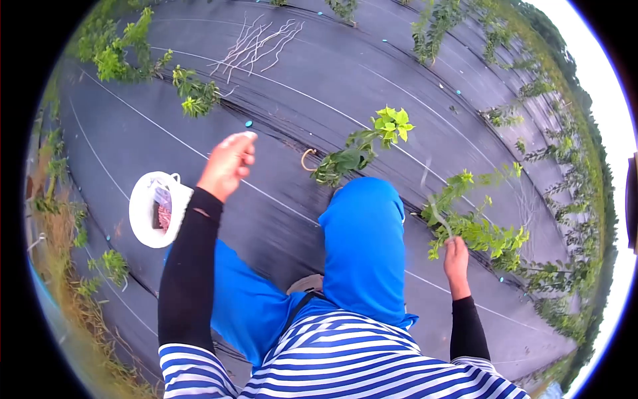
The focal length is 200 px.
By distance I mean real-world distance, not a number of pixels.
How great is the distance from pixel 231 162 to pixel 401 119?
11.57 inches

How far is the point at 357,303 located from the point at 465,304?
0.252 metres

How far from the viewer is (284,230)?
0.749 m

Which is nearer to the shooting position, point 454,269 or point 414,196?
point 454,269

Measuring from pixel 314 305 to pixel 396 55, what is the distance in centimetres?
130.1

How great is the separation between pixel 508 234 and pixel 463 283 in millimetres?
178

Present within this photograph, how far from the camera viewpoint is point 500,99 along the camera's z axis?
965mm

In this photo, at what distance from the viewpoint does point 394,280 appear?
345 mm

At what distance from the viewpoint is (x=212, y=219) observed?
270 mm

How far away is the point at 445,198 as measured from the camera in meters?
0.628

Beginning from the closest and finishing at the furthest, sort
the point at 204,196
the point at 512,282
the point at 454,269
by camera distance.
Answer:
1. the point at 204,196
2. the point at 454,269
3. the point at 512,282

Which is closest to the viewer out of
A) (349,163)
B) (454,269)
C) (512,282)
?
(454,269)

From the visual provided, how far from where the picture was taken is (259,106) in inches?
29.18

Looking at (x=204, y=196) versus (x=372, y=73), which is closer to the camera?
(x=204, y=196)

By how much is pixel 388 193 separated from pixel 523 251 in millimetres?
1179

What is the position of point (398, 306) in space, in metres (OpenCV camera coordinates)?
(0.142, 0.221, 0.382)

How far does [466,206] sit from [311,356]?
897 mm

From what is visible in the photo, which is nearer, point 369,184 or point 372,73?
point 369,184

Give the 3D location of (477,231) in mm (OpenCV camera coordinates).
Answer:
(438, 84, 501)

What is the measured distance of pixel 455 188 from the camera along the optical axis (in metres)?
0.529

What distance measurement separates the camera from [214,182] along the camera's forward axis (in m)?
0.271

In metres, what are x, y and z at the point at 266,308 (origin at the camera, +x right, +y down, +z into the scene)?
(-0.135, 0.213, 0.362)

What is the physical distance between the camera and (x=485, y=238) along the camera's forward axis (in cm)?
47.2
